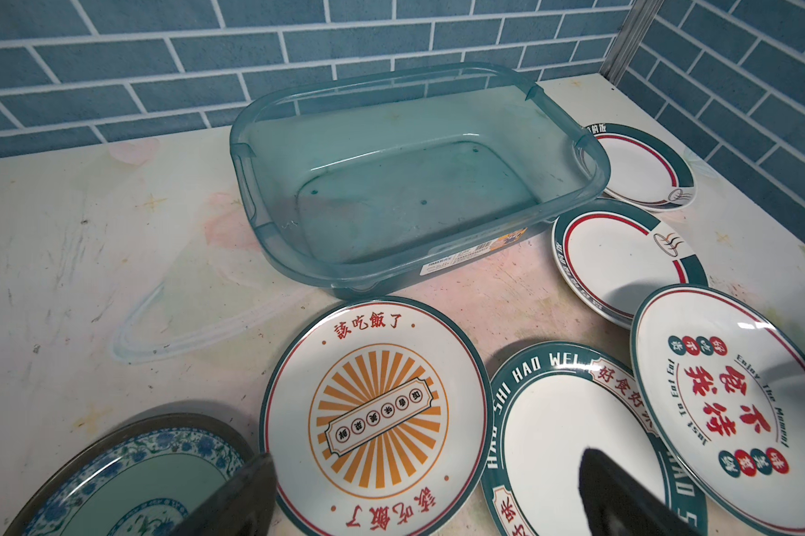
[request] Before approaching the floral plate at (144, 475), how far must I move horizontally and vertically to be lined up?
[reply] left 0.206 m / down 0.131 m
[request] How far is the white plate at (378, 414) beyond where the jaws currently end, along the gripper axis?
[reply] 0.122 m
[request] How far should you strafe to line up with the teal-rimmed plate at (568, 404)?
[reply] right 0.128 m
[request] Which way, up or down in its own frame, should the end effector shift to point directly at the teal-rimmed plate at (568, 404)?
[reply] down
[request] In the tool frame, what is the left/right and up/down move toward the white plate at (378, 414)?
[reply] left 0.042 m / down 0.123 m
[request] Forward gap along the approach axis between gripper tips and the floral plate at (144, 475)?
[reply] 0.077 m
